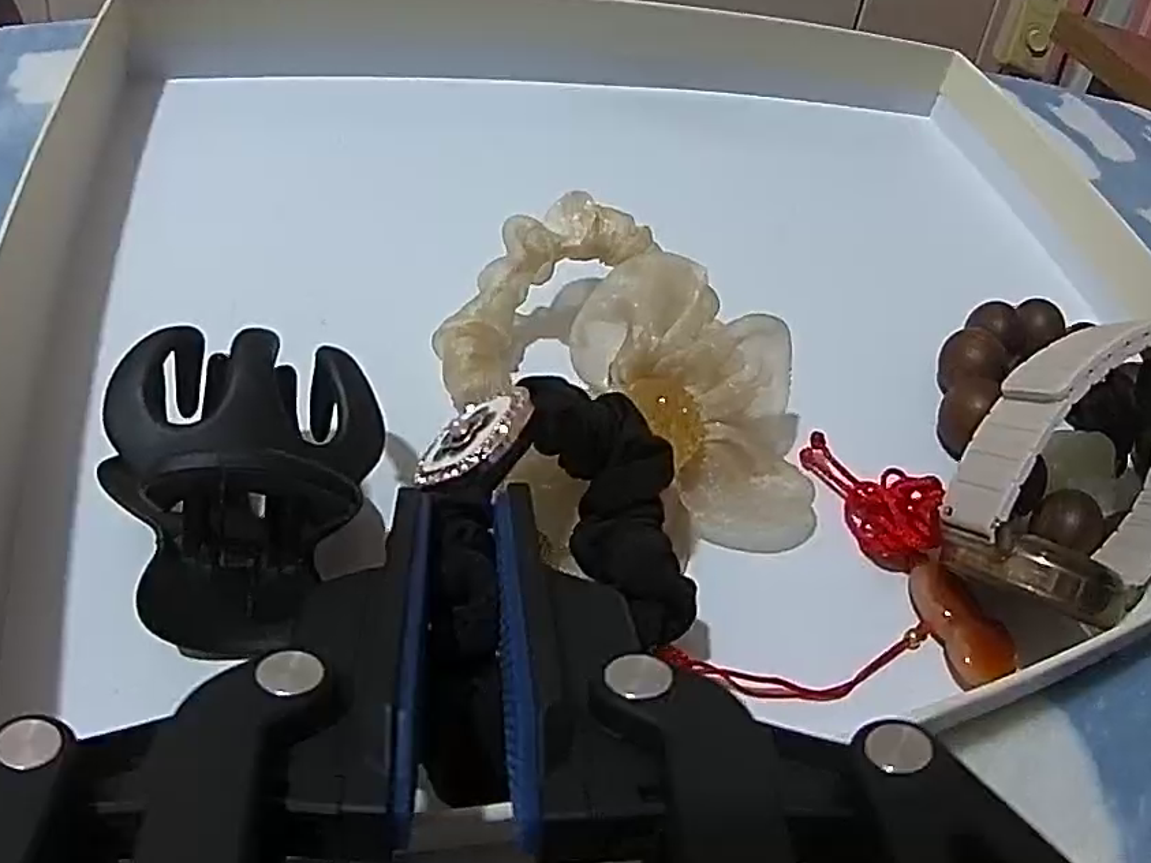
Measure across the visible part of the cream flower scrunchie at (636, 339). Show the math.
Real size ≈ 7.9 cm
Edges: (481, 272), (786, 458)
Apparent size = √((786 - 481)² + (458 - 272)²) = 357 px
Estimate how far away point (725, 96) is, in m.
0.308
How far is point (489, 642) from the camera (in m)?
0.101
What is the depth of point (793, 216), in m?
0.255
